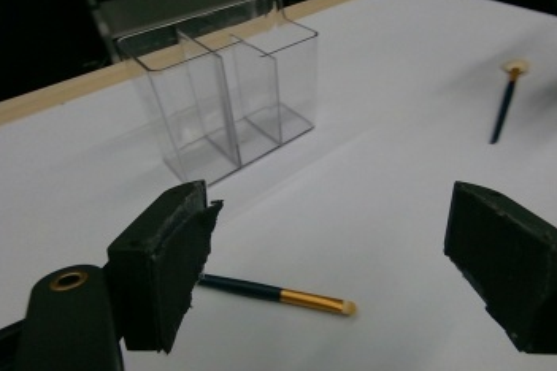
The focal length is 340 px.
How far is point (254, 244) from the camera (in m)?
0.23
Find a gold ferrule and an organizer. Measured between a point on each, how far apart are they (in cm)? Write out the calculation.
Gold ferrule: pixel (294, 297), depth ≈ 19.4 cm
Organizer: pixel (222, 65), depth ≈ 20.8 cm
Offset in the image plane ≈ 14.3 cm
Depth offset = 20.8 − 19.4 = 1.4 cm
Distance = √(offset in the image plane² + depth offset²) = √(14.3² + 1.4²) = 14.4 cm
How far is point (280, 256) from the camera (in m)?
0.22
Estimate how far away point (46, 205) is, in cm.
25.2
